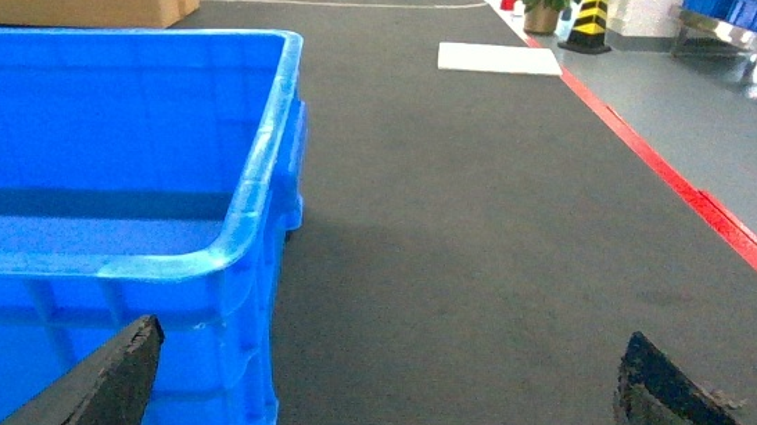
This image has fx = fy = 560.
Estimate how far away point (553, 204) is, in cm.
57.9
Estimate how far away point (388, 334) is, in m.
0.404
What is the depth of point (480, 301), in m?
0.440
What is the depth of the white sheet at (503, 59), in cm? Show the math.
Physical size ≈ 21.3 cm
Edge pixels: (439, 55), (558, 63)
Size in the image = √((558 - 439)² + (63 - 55)²) = 119 px
Depth = focal length · physical size / size in the image = 560 · 21.3 / 119 = 100.2 cm
